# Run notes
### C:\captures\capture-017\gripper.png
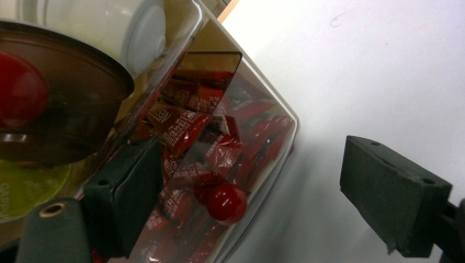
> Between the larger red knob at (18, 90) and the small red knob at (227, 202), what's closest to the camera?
the larger red knob
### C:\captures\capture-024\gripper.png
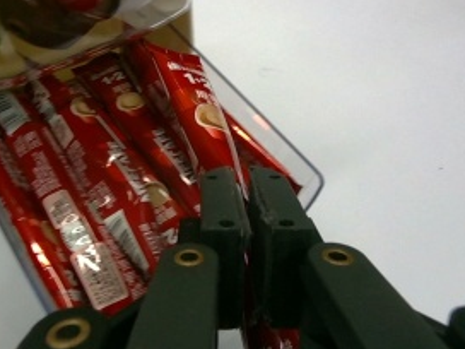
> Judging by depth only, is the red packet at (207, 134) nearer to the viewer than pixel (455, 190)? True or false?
true
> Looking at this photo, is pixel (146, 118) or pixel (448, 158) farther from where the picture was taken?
pixel (448, 158)
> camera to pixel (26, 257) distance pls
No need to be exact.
about 14 centimetres
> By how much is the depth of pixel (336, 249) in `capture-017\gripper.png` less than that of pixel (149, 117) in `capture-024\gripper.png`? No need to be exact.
6 centimetres
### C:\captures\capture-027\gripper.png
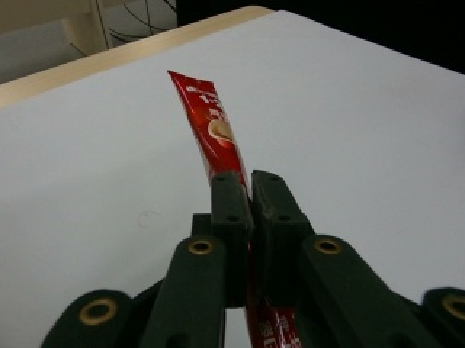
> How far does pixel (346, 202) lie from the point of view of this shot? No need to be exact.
about 23 centimetres
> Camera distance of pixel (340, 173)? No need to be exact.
about 25 centimetres
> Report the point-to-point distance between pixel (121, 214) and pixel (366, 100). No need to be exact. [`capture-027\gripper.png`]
about 26 centimetres
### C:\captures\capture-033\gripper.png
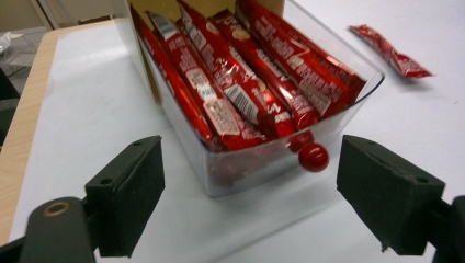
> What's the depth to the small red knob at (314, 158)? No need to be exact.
about 14 centimetres
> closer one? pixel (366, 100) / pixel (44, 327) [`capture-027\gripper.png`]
pixel (44, 327)
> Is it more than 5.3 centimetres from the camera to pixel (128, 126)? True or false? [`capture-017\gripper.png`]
true
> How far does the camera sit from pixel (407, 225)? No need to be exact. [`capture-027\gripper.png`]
about 22 centimetres
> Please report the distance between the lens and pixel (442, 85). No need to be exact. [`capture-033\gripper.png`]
about 24 centimetres
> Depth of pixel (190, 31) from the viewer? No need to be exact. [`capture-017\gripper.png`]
about 9 centimetres
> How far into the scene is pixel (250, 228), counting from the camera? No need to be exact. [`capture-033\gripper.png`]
about 14 centimetres
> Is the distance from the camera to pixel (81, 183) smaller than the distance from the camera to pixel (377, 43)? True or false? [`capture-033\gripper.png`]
true
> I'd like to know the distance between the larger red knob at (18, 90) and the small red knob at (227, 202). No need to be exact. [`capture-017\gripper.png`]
about 8 centimetres
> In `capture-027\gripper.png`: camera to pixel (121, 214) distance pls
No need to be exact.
about 22 centimetres
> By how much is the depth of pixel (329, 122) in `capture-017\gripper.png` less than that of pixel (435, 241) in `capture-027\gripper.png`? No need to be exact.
6 centimetres
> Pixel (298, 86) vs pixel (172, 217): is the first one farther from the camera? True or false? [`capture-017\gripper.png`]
true
